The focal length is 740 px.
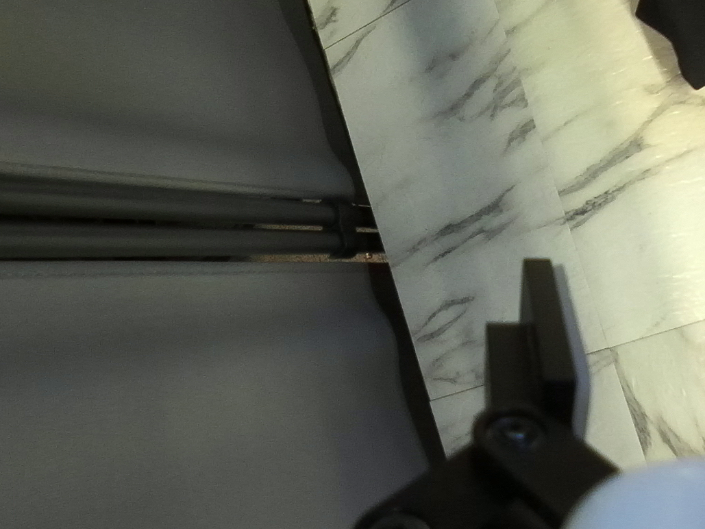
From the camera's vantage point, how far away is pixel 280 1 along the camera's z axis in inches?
26.32

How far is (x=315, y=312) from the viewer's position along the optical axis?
56.2cm

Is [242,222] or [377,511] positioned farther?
[242,222]

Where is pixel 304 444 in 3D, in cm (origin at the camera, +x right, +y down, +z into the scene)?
(-3.1, 12.1, 50.5)

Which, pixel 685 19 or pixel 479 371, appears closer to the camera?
pixel 685 19

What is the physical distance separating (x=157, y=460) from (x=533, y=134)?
33.4cm

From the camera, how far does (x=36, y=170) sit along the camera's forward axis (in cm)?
41.9

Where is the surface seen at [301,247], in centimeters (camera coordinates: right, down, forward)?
(-3.7, -1.2, 57.1)

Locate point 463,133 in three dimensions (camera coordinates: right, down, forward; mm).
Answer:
(86, -101, 570)

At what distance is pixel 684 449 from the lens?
47.5 centimetres

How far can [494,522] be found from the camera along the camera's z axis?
9.4 cm

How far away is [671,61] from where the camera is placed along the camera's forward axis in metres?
0.48

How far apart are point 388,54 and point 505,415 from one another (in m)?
0.54

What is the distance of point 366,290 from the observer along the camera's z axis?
0.62 metres

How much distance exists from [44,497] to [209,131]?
26.7 cm

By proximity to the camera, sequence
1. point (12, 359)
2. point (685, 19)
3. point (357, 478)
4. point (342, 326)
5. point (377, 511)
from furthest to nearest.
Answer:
point (342, 326)
point (357, 478)
point (685, 19)
point (12, 359)
point (377, 511)

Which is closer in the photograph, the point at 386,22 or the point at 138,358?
the point at 138,358

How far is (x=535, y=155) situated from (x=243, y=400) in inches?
10.56

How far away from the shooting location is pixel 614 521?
0.07 m

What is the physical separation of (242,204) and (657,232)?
286 millimetres

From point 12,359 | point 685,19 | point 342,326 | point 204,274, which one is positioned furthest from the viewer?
point 342,326

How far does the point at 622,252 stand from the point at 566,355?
42.2 centimetres

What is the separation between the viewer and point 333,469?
0.52 m
